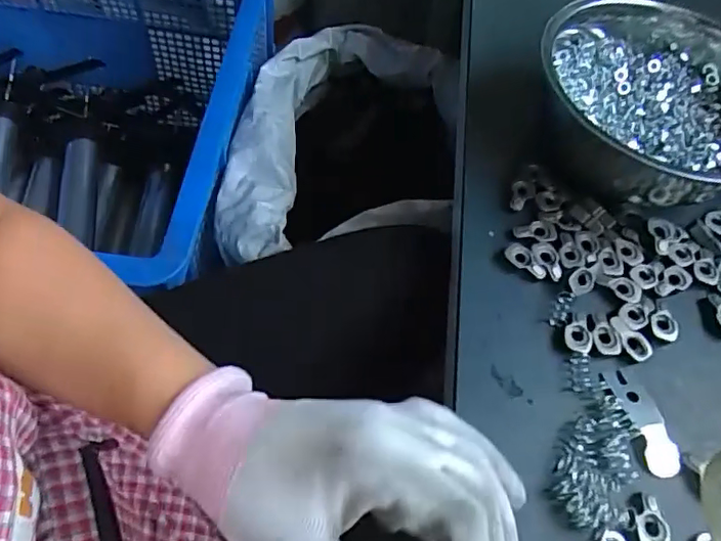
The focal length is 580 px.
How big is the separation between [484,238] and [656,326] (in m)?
0.12

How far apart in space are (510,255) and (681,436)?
0.14 m

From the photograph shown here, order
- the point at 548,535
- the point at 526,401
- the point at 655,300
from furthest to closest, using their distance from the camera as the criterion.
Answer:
the point at 655,300 > the point at 526,401 > the point at 548,535

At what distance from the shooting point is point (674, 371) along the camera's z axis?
0.38 meters

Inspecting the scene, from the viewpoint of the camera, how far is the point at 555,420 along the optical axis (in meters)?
0.36

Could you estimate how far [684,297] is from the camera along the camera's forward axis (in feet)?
1.33

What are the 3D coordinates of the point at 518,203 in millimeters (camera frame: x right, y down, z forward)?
(112, -50, 423)

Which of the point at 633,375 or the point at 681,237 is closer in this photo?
the point at 633,375

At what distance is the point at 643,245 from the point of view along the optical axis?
0.42 metres

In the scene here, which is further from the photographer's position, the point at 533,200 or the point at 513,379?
the point at 533,200

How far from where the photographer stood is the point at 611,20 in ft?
1.46

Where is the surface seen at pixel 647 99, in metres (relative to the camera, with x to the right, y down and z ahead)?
(0.215, -0.130, 0.446)

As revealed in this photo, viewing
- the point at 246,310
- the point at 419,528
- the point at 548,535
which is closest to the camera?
the point at 419,528

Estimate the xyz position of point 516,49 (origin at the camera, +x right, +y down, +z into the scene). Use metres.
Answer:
(0.132, -0.189, 0.491)

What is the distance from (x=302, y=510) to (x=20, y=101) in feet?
3.06

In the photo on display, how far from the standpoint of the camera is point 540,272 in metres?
0.40

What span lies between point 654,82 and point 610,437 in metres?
0.27

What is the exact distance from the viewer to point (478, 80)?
0.47 meters

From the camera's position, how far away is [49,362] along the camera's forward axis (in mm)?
282

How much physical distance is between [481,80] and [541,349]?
0.22m

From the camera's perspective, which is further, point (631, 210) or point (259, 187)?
point (259, 187)

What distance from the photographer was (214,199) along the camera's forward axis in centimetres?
62.8

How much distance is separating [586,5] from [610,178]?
135 millimetres
